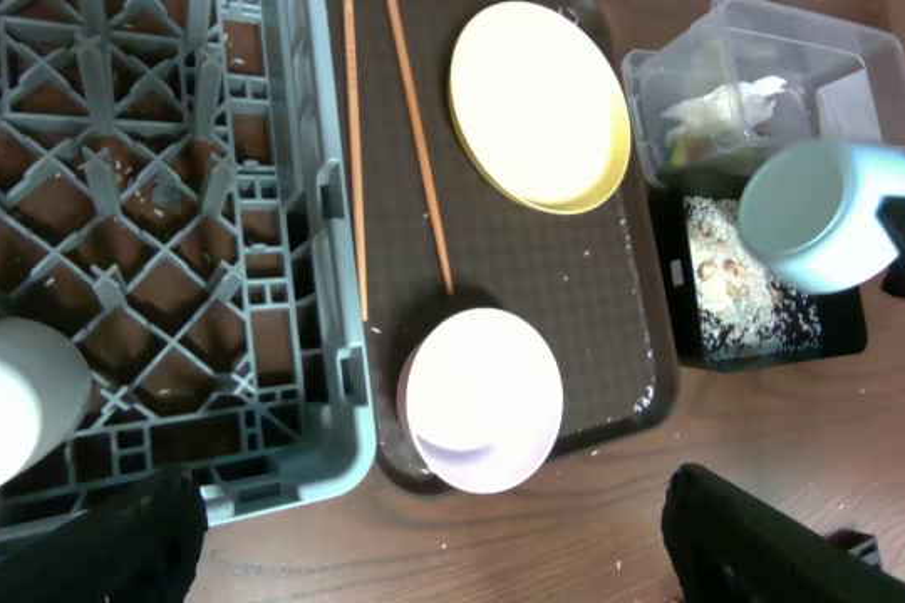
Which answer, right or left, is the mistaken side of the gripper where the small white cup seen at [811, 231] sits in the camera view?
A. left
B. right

A.

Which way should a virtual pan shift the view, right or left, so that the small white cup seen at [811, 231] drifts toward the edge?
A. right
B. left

B.

